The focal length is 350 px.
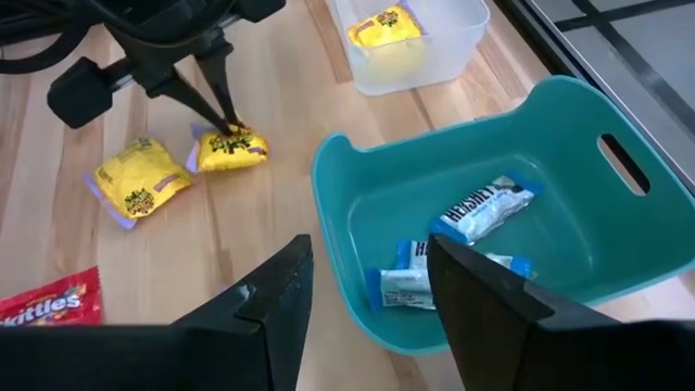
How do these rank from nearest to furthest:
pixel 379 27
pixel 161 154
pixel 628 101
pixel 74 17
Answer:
1. pixel 161 154
2. pixel 379 27
3. pixel 74 17
4. pixel 628 101

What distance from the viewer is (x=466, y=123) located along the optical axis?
26.5cm

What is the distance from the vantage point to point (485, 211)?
266 mm

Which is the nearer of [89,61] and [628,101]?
[89,61]

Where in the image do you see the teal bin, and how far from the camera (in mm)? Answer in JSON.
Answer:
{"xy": [543, 141], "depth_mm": 282}

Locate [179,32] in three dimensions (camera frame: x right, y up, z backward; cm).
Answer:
(-10.3, 10.1, -21.8)

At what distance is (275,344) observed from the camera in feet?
0.214

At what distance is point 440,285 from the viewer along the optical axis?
9.6 cm

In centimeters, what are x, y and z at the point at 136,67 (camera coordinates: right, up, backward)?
(-15.5, 9.4, -26.0)

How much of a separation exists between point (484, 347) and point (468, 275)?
0.015 meters

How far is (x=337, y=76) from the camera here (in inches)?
14.48

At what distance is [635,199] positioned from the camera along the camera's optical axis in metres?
0.224

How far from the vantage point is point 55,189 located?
326 millimetres

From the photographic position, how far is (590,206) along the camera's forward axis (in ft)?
0.845

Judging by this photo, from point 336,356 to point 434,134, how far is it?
0.174 m

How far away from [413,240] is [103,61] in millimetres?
404

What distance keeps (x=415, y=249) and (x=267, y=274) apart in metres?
0.198
